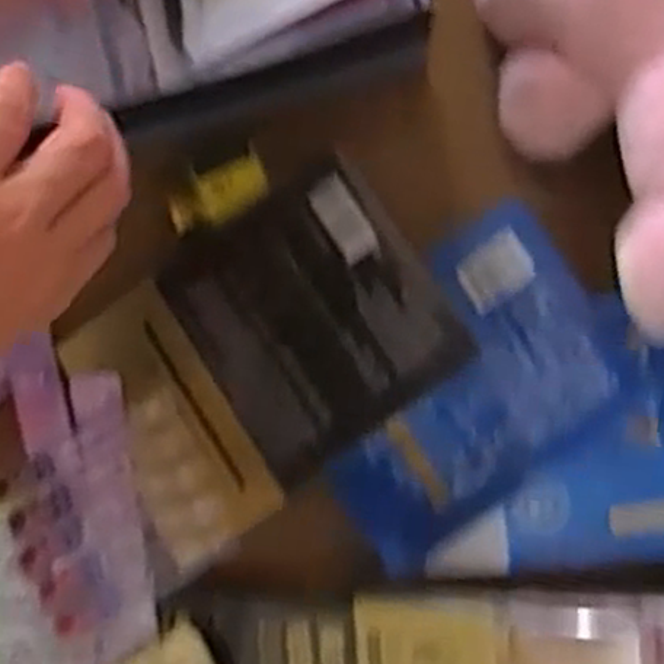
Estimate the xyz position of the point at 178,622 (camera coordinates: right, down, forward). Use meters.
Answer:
(-0.072, 0.135, 0.535)

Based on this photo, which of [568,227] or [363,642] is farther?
[568,227]

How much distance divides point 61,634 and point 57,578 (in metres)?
0.026

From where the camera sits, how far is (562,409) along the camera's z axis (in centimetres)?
51.2

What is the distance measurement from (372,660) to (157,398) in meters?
0.161

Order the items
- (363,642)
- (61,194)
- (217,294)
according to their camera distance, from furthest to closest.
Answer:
(217,294) > (363,642) > (61,194)

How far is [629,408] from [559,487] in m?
0.051

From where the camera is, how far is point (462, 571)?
21.02 inches

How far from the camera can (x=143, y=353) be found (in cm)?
54.8

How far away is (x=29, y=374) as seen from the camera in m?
0.559

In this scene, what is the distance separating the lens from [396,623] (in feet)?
1.565

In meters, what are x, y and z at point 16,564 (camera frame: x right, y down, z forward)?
(-0.150, 0.109, 0.543)

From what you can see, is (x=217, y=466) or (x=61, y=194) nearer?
(x=61, y=194)

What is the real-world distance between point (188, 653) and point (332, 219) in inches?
8.43

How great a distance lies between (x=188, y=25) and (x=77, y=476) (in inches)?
9.08

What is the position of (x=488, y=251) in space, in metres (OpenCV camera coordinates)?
(0.075, -0.039, 0.517)

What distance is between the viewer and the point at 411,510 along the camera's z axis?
0.536 metres

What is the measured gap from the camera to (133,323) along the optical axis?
550 millimetres

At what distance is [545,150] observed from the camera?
0.531 metres

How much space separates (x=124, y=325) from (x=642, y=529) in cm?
26.9

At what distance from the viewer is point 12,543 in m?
0.544

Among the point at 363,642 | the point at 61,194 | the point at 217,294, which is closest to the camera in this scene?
the point at 61,194
